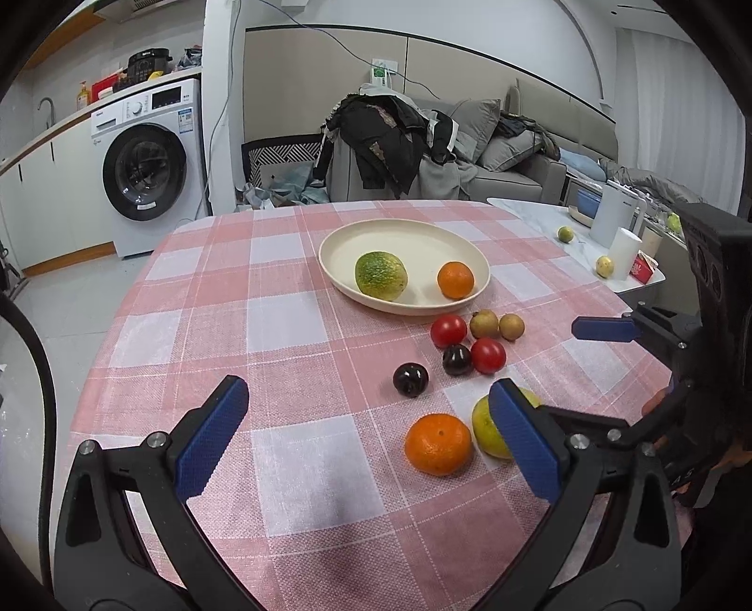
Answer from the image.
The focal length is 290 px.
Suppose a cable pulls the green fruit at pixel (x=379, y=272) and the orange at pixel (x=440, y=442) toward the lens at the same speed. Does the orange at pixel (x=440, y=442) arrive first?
Yes.
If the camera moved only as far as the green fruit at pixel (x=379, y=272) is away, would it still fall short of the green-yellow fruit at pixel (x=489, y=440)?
No.
